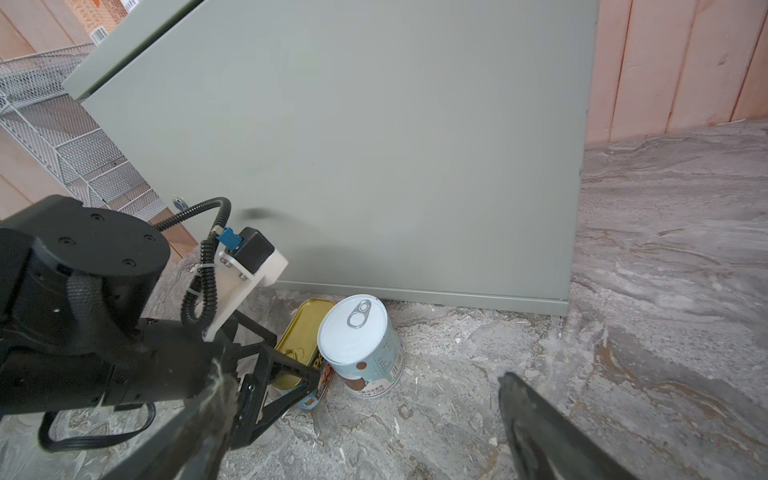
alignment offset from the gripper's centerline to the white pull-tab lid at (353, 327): 0.010 m left, 0.110 m down
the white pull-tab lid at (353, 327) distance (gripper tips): 0.177 m
